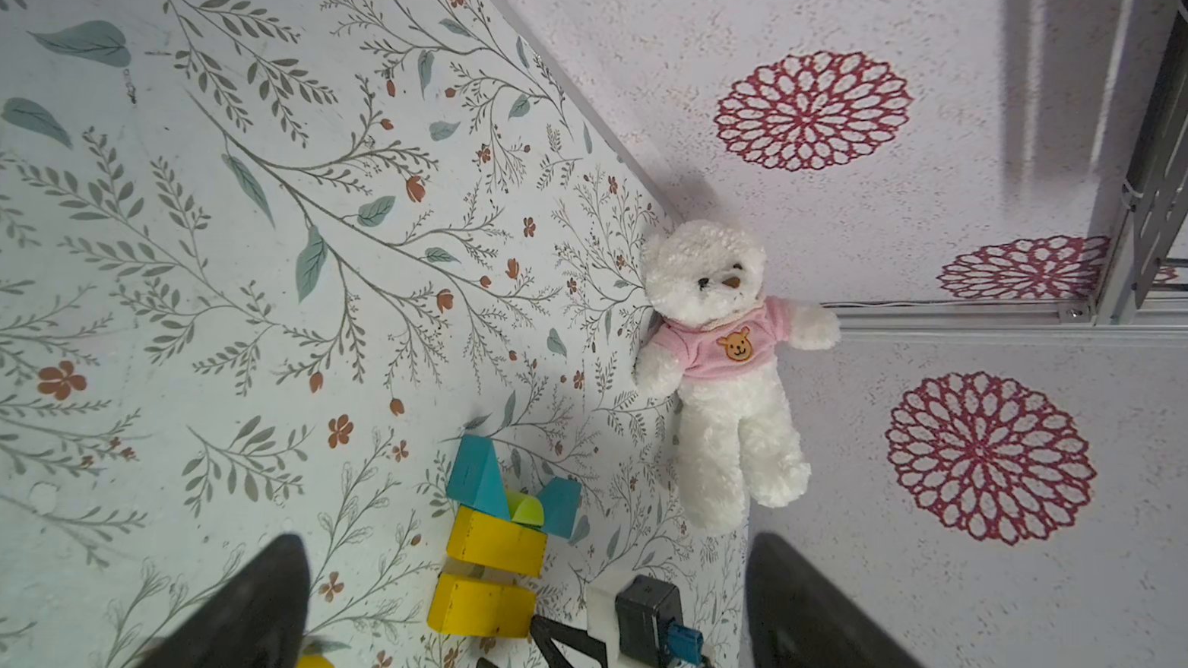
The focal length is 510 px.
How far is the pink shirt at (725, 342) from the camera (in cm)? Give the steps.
Real size ≈ 13.4 cm
Edge pixels: (674, 354), (789, 328)
Size in pixels = √((789 − 674)² + (354 − 328)²) = 118 px
Distance = focal length × real size ÷ size in pixels = 510 × 13.4 ÷ 118 = 57.9 cm
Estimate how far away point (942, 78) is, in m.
0.436
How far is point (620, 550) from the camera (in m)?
0.503
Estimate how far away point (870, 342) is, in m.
0.824
